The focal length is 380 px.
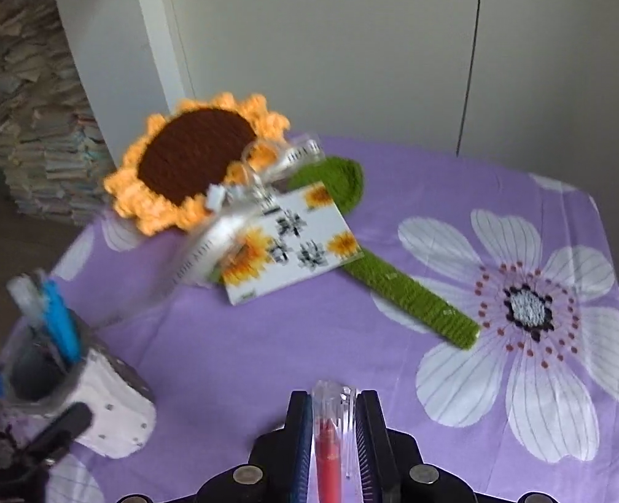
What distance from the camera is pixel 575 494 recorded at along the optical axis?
0.17 metres

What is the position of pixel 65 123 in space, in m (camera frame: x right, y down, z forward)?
(-0.718, -0.402, 0.909)

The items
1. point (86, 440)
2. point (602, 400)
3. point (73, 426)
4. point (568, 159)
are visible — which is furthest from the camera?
point (568, 159)

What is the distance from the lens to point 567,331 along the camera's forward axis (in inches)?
10.08

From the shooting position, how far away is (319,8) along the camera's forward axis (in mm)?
518

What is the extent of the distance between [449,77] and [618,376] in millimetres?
497

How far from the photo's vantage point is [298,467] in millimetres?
78

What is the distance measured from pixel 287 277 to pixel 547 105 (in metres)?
0.53

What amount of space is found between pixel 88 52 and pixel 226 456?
78.7cm

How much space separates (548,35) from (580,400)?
20.14 inches

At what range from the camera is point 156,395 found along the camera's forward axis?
253mm

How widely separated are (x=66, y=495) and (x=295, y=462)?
252 millimetres

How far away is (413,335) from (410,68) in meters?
0.47

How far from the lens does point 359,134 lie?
26.61 inches

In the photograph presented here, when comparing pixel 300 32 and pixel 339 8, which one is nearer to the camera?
pixel 339 8

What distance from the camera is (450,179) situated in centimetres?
39.6

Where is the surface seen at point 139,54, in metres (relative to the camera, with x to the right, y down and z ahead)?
(-0.320, -0.378, 0.593)

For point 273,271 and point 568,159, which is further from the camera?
point 568,159

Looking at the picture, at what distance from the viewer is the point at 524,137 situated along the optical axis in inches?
22.03

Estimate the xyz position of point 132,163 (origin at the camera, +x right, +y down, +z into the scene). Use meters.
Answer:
(-0.202, -0.105, 0.393)

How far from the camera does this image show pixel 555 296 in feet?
0.91

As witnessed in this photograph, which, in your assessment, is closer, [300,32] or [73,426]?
[73,426]

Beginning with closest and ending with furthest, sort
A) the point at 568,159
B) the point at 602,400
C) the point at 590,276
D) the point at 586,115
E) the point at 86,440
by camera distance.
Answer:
1. the point at 86,440
2. the point at 602,400
3. the point at 590,276
4. the point at 586,115
5. the point at 568,159
